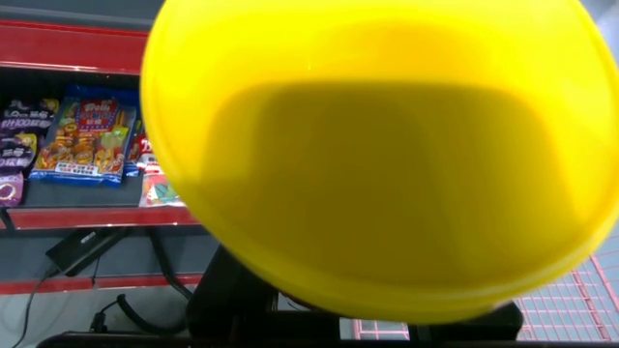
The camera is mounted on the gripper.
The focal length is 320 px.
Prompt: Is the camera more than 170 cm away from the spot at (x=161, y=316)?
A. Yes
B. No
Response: B.

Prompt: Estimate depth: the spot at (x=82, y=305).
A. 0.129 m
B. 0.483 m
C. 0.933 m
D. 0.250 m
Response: C.

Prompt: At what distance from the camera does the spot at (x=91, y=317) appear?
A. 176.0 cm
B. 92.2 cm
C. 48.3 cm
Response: B.

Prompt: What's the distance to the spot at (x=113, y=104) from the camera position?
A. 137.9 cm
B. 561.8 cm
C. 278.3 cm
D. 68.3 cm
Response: D.

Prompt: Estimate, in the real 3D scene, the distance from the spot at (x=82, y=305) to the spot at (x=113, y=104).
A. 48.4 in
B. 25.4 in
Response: B.

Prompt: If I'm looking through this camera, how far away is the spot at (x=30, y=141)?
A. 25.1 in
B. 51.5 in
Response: A.

